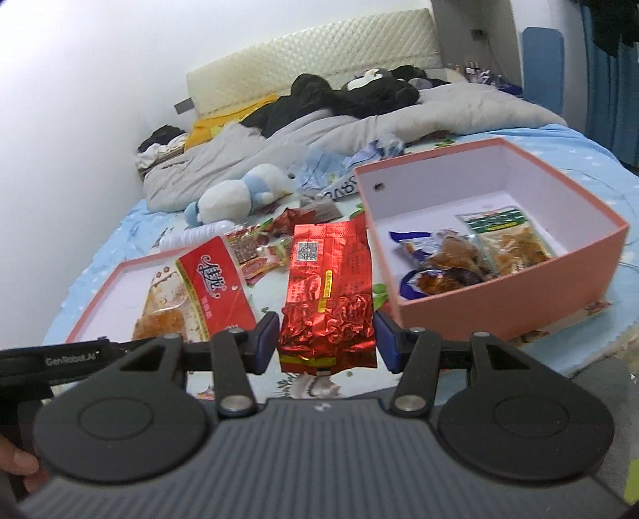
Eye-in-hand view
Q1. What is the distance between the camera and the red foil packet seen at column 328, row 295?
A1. Approximately 147 mm.

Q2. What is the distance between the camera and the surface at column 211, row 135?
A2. Approximately 1670 mm.

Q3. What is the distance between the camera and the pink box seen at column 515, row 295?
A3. Approximately 235 mm.

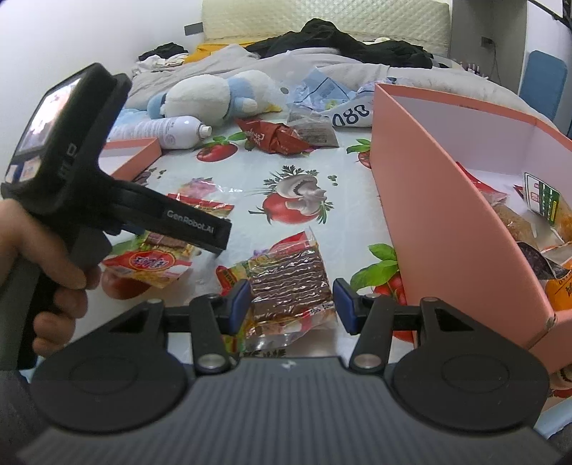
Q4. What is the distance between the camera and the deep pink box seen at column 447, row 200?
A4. Approximately 126 mm.

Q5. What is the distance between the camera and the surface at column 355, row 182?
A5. Approximately 332 mm.

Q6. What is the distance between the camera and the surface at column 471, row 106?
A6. Approximately 292 mm.

